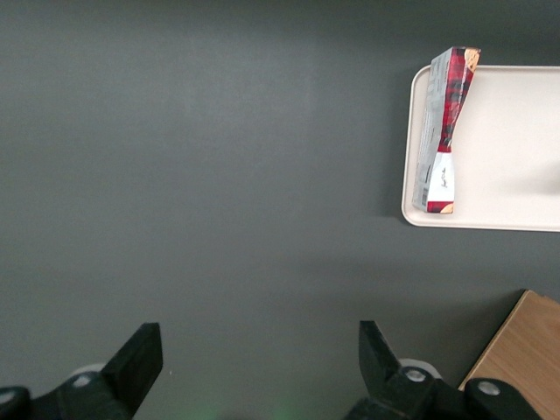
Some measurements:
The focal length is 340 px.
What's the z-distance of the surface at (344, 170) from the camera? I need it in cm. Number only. 59.2
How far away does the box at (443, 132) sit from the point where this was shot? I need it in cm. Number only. 49.6
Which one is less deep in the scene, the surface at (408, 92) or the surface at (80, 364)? surface at (408, 92)
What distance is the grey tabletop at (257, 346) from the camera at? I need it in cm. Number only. 65.1
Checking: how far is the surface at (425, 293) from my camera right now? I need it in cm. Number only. 61.4
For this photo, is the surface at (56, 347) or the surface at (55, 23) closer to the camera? surface at (55, 23)
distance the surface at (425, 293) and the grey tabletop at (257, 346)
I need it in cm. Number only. 32.9
